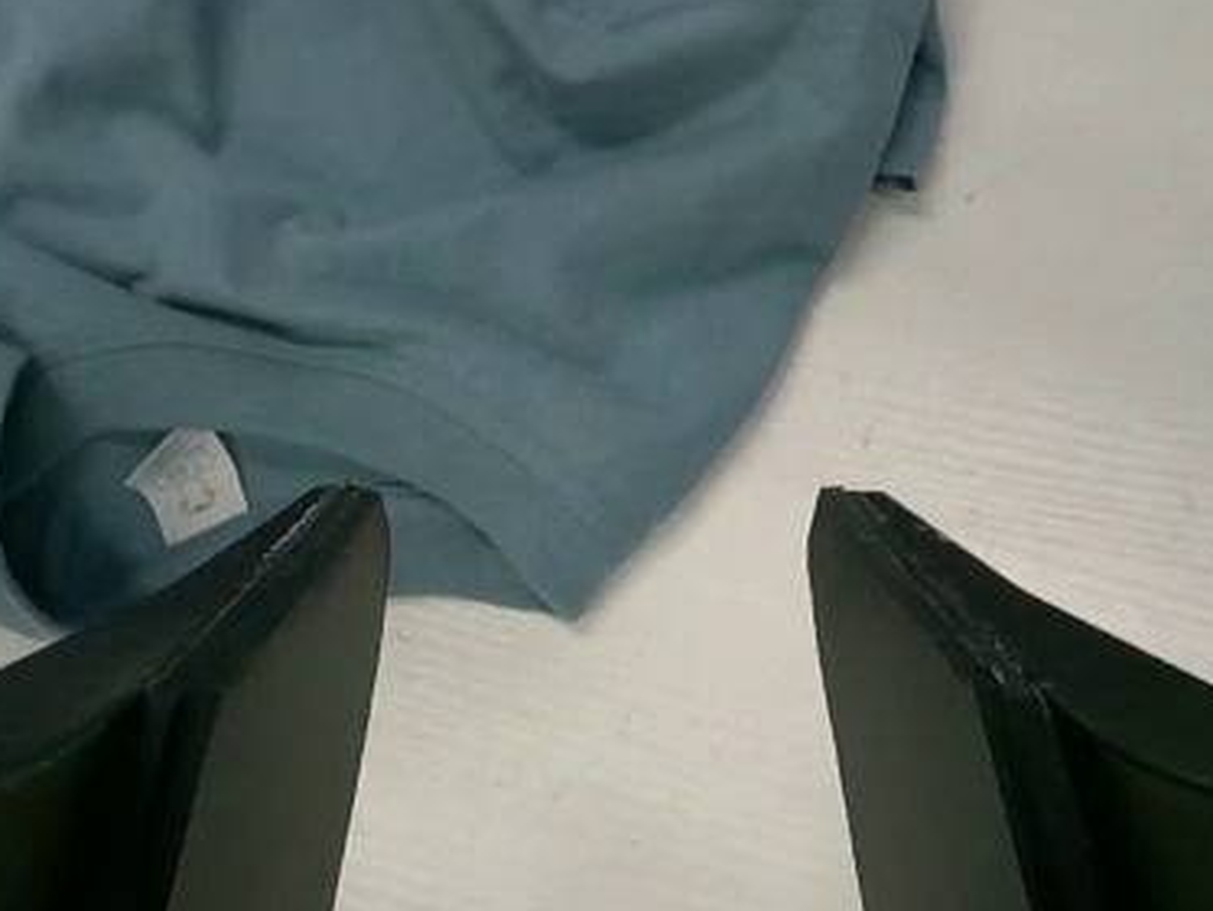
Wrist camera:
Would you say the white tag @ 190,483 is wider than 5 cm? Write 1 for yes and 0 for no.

0

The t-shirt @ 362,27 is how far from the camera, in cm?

The depth of the t-shirt @ 362,27 is 34.3 cm.

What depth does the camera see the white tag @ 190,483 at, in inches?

The white tag @ 190,483 has a depth from the camera of 13.1 in.

